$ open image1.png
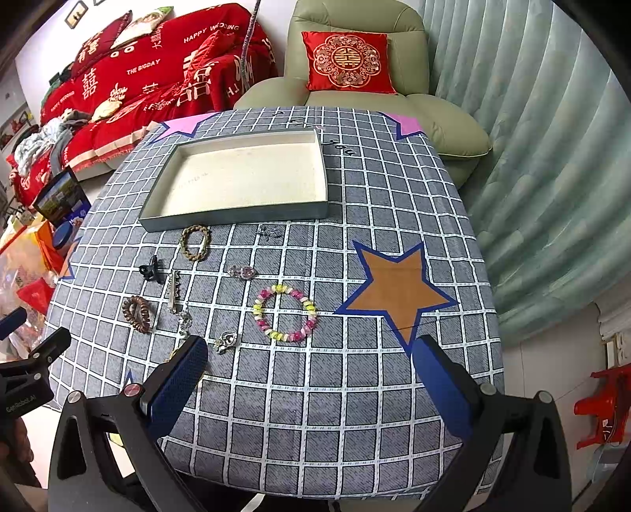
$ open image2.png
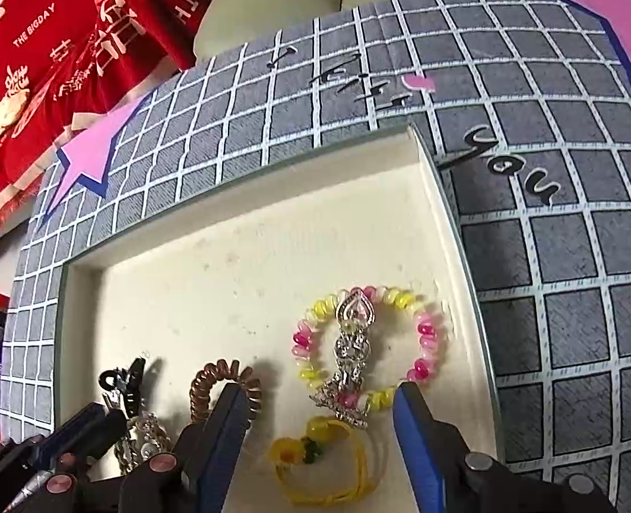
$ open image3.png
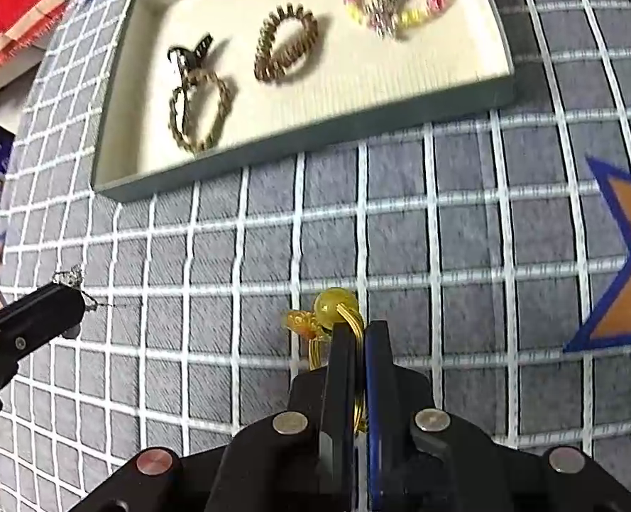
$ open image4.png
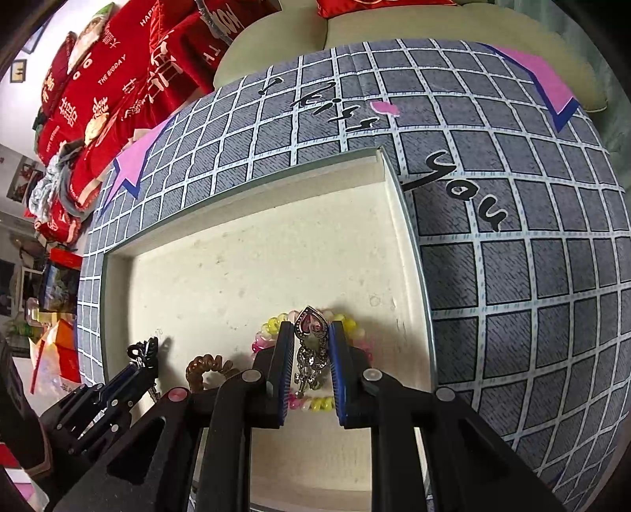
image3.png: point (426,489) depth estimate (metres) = 0.066
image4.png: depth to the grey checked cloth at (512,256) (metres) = 0.108
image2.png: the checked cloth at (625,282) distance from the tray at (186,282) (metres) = 0.268
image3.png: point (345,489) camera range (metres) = 0.069
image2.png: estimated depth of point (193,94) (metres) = 0.330
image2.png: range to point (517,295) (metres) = 0.163
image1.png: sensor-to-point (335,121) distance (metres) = 0.491
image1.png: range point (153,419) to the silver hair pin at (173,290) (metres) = 0.258
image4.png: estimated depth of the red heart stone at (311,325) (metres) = 0.127
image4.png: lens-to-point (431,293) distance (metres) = 0.124
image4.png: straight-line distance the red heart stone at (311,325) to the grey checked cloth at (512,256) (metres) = 0.129
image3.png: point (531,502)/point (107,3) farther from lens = point (107,3)
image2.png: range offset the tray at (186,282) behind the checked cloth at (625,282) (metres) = 0.096
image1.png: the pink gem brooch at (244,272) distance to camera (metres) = 0.295
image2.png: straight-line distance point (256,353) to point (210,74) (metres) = 0.288
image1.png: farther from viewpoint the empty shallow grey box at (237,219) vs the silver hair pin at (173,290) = empty shallow grey box
